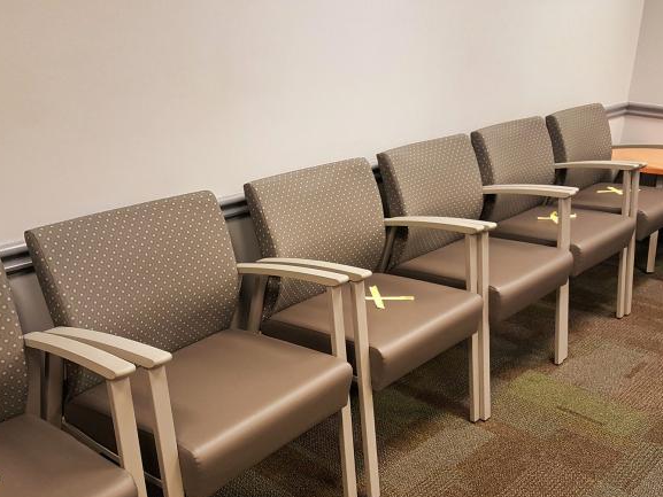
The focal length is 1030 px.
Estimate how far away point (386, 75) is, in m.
3.299
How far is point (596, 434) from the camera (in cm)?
293.6
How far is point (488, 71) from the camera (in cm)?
370.4
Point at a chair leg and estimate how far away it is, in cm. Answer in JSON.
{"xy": [365, 393], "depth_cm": 262.1}
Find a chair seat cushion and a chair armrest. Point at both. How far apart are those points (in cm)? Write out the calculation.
Chair seat cushion: pixel (226, 405), depth ≈ 231.8 cm
Chair armrest: pixel (116, 346), depth ≈ 221.7 cm
Offset across the image ≈ 26.9 cm
Depth offset = 231.8 - 221.7 = 10.1 cm
Total distance = sqrt(offset across the image^2 + depth offset^2) = sqrt(26.9^2 + 10.1^2) = 28.7 cm
